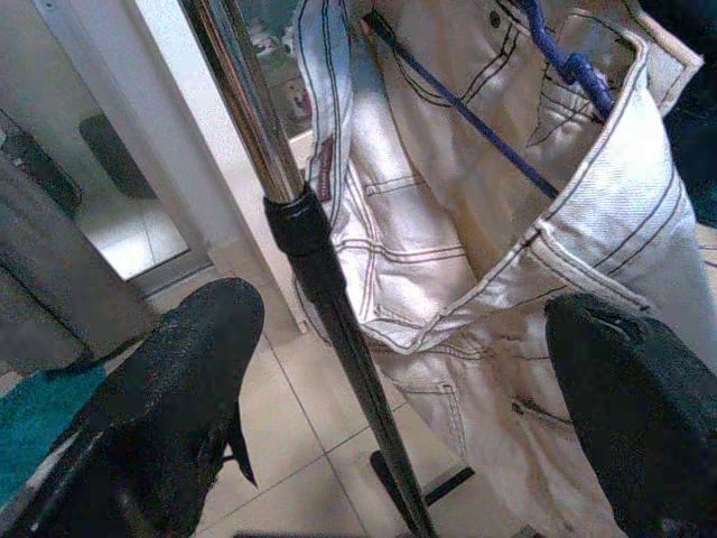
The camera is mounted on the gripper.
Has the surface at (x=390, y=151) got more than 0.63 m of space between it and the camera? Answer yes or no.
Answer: no
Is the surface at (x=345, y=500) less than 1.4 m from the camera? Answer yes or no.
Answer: yes
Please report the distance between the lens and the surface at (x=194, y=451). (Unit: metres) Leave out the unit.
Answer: 0.068
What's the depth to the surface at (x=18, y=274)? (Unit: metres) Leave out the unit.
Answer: 0.879
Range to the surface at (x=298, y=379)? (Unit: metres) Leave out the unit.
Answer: 0.976
